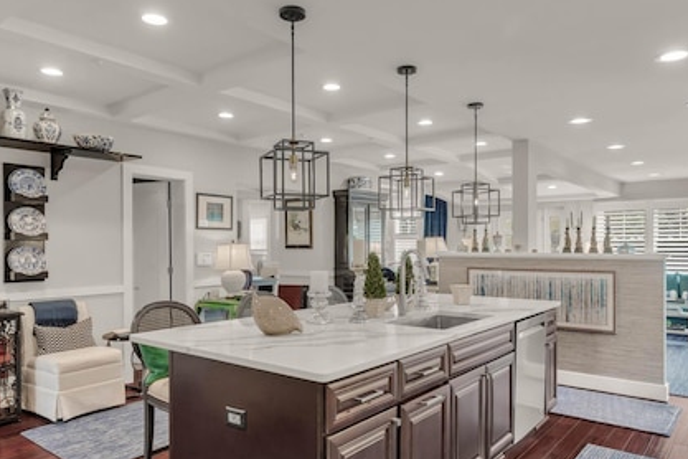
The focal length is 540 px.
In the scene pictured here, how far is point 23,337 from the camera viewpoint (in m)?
4.31

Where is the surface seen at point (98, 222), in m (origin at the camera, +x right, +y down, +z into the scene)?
(-2.32, -0.06, 5.19)

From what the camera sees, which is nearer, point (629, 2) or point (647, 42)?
point (629, 2)

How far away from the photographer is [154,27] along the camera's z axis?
3360 mm

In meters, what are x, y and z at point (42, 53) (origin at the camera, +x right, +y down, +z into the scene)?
(-2.05, -1.19, 3.81)

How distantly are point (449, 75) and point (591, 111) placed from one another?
5.81 ft

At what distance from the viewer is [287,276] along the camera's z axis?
25.0ft

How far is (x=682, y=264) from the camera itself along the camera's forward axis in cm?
956

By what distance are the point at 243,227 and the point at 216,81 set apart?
295 cm

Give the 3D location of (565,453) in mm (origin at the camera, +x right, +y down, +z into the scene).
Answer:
(1407, 1424, 3341)

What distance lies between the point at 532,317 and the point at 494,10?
190cm

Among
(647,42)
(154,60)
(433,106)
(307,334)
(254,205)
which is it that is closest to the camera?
(307,334)

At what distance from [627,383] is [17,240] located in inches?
210

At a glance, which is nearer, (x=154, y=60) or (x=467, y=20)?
(x=467, y=20)

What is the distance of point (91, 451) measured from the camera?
11.1 ft

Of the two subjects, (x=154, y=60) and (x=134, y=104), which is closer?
(x=154, y=60)

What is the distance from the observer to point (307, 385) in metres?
1.82

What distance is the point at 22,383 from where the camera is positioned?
421cm

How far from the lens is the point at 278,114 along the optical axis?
17.8 ft

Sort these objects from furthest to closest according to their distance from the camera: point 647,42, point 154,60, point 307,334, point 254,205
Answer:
1. point 254,205
2. point 154,60
3. point 647,42
4. point 307,334

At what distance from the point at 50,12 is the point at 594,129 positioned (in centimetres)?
485

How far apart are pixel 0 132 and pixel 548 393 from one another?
15.5 feet

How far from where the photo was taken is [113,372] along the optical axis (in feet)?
14.2
